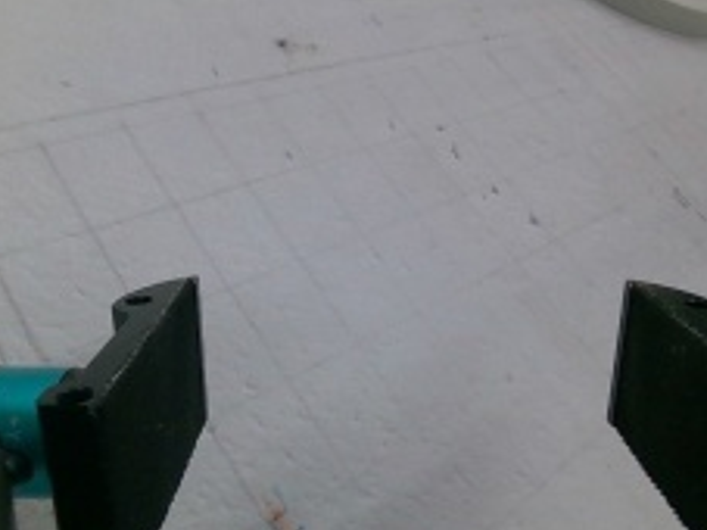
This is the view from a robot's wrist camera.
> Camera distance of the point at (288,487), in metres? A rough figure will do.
0.13 metres
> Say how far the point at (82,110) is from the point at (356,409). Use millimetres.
93 millimetres
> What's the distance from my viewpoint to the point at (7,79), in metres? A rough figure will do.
0.15 metres
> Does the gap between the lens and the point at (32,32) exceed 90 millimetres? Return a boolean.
true
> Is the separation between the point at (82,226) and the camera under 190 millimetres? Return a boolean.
true
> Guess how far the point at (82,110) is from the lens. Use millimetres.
158 millimetres
